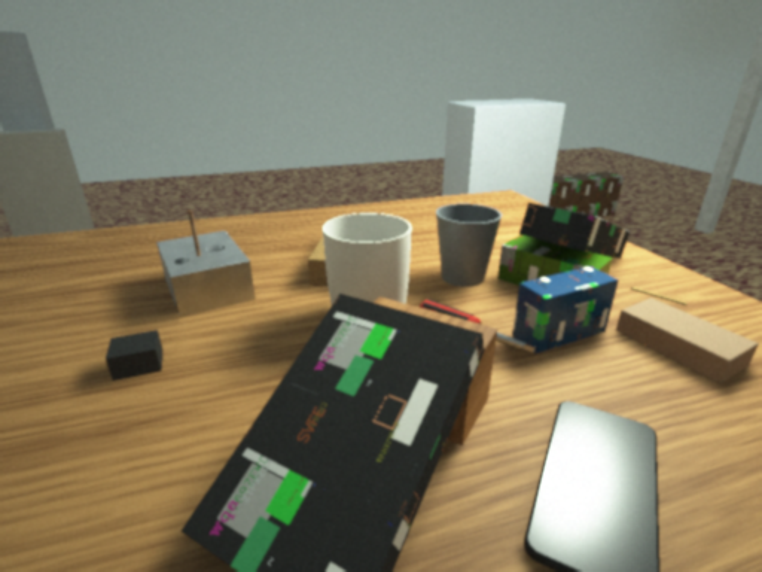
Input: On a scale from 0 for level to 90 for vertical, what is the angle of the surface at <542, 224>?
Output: ~69 deg
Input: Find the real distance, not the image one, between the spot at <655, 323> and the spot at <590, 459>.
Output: ~8.0 in
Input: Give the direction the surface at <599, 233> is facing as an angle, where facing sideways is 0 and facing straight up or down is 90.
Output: ~1 deg
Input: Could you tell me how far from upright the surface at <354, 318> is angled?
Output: ~65 deg
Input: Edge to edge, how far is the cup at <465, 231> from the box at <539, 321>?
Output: ~4.2 in
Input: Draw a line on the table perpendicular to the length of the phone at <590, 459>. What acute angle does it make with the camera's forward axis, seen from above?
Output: ~62 deg
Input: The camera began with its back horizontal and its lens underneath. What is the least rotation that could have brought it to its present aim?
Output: ~63 deg
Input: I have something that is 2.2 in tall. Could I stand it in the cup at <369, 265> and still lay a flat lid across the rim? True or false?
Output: true
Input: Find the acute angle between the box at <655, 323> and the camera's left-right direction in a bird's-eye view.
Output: ~60 deg
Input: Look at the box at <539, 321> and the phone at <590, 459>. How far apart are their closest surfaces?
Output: ~3.1 in
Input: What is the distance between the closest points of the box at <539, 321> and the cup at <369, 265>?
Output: ~4.6 in
